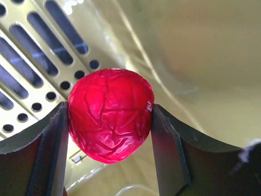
Q: Give me the width of the wrinkled red ball at pixel (110, 114), please. I need it in m. Use a full sentence.
A: The wrinkled red ball at pixel (110, 114) has a width of 0.054 m.
Q: Give the depth of the wrinkled red ball at pixel (110, 114) relative to the camera. I need it in m. Use a full sentence.
A: From the viewpoint of this photo, the wrinkled red ball at pixel (110, 114) is 0.122 m away.
